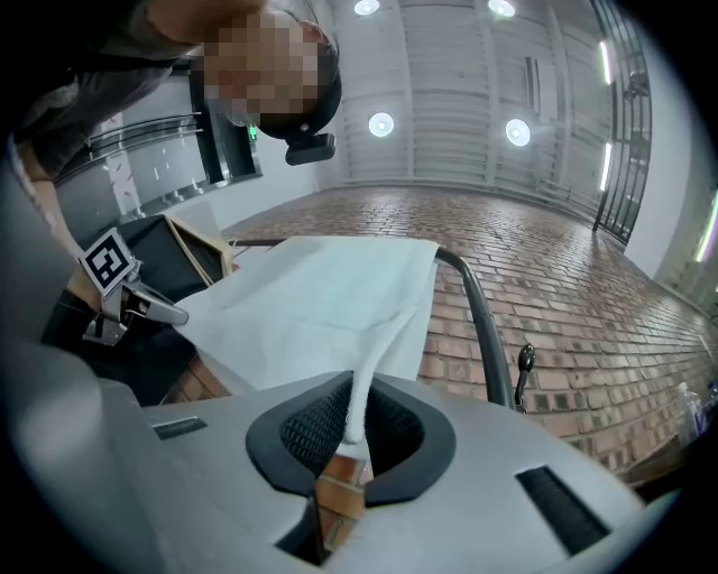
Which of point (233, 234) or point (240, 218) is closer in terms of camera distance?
point (233, 234)

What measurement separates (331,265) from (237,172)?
2.71m

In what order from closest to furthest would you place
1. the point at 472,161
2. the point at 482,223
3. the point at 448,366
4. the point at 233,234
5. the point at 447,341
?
the point at 448,366, the point at 447,341, the point at 482,223, the point at 233,234, the point at 472,161

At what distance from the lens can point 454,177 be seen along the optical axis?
3284mm

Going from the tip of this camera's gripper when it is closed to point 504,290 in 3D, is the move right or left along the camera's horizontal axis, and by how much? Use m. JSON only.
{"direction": "right", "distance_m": 0.532}

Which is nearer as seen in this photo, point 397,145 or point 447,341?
point 447,341

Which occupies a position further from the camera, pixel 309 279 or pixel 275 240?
pixel 275 240

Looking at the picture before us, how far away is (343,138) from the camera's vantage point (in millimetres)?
3377

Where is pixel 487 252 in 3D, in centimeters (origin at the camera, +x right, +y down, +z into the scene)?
(64.2, -16.9, 72.4)

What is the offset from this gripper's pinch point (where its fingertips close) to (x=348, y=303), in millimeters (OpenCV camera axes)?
(-7, -31, 106)

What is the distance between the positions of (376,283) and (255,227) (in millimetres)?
1787

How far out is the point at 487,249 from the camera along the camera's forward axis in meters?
0.75

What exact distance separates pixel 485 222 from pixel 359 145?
12.975ft

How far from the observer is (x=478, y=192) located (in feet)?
8.71

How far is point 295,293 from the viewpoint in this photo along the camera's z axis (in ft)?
0.80

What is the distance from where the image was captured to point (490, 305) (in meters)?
0.46

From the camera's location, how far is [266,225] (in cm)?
145.2

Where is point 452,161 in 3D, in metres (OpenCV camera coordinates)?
(2.157, -2.890, 3.106)

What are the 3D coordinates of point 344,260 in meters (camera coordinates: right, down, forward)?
(-0.026, -0.046, 0.298)

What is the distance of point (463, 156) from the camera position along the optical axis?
294.4 cm

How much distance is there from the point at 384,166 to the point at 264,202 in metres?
2.97

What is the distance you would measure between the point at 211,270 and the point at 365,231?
83.7 cm

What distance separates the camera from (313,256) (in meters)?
0.34

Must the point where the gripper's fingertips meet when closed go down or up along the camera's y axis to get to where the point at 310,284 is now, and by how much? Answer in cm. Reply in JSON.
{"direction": "up", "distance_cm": 5.6}

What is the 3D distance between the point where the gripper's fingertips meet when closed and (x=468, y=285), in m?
0.22

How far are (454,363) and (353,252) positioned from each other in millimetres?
336

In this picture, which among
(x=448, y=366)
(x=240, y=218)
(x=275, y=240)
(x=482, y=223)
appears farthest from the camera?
(x=240, y=218)
